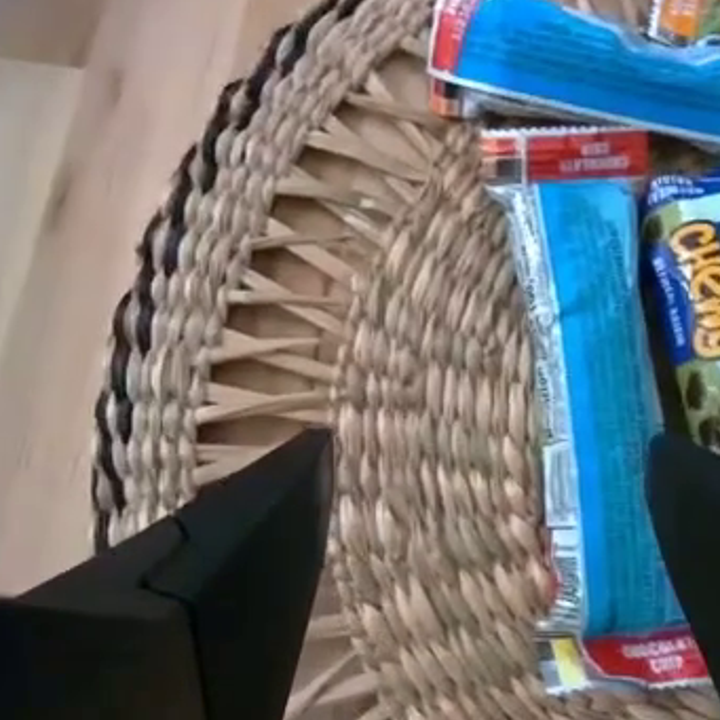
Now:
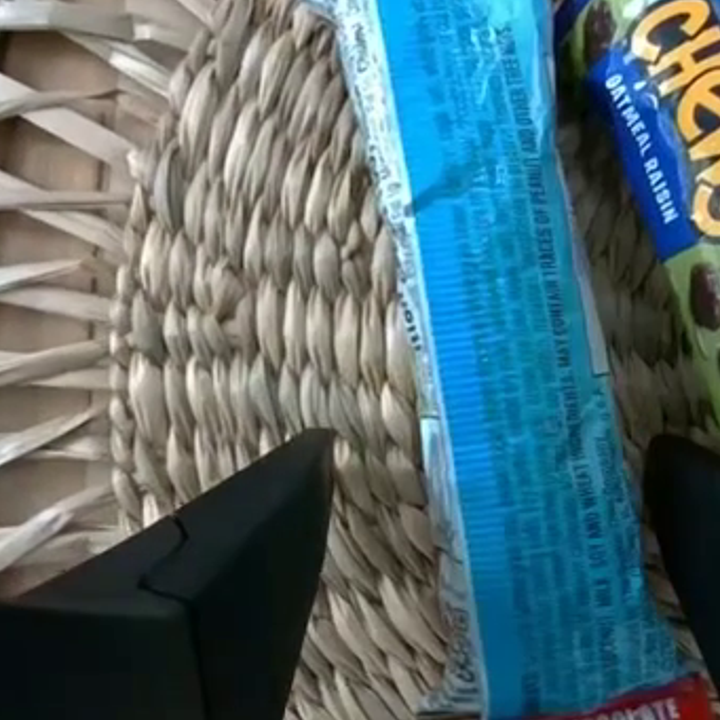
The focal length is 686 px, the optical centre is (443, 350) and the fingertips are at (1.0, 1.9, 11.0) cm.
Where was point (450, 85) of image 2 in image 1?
[582, 250]
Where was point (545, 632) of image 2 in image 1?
[624, 573]
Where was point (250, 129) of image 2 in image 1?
[430, 268]
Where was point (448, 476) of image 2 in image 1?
[570, 473]
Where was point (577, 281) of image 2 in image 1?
[648, 367]
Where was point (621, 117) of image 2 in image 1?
[660, 282]
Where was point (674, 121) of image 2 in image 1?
[688, 289]
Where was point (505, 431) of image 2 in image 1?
[606, 448]
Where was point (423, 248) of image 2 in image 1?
[563, 339]
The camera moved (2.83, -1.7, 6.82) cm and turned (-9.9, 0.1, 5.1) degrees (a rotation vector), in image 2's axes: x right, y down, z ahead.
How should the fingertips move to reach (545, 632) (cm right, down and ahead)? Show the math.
In image 1: (624, 573)
Lens distortion: small
Corrected for the turn = (624, 573) rotated by (9.9, -0.1, -5.1) degrees = (629, 432)
Shift in y = 432 − 632 = -200 px
Pixels from centre = 432 − 350 = 82 px
Depth = (focal length × move down − pixels from centre × move ahead) ÷ shift = (686 × (-1.7) − 82 × 6.82) ÷ (-200) = (-1166.2 − 559.24) ÷ (-200) = -1725.44 ÷ (-200) = 8.6 cm
Right of the camera = (x − centre x) × depth ÷ focal length = (545 − 443) × 8.6 ÷ 686 = 1.3 cm
Down from the camera = (y − centre y) × depth ÷ focal length = (632 − 350) × 8.6 ÷ 686 = 3.5 cm
From the fingertips = (right, down, depth) − fingertips = (1.3, 3.5, 8.6) − (1.0, 1.9, 11.0) = (0.3, 1.6, -2.4) cm
If I closed now, would that point be between the fingertips? maybe
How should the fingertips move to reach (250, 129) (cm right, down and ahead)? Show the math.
In image 1: (430, 268)
Lens distortion: small
Corrected for the turn = (430, 268) rotated by (9.9, -0.1, -5.1) degrees = (415, 146)
Shift in x = 415 − 250 = 165 px
Pixels from centre = 415 − 443 = -28 px
Depth = (focal length × move right − pixels from centre × move ahead) ÷ shift = (686 × 2.83 − (-28) × 6.82) ÷ 165 = (1941.38 − (-190.96)) ÷ 165 = 2132.34 ÷ 165 = 12.9 cm
Right of the camera = (x − centre x) × depth ÷ focal length = (250 − 443) × 12.9 ÷ 686 = -3.6 cm
Down from the camera = (y − centre y) × depth ÷ focal length = (129 − 350) × 12.9 ÷ 686 = -4.2 cm
From the fingertips = (right, down, depth) − fingertips = (-3.6, -4.2, 12.9) − (1.0, 1.9, 11.0) = (-4.6, -6.1, 1.9) cm
If I closed now, would that point be between the fingertips? no
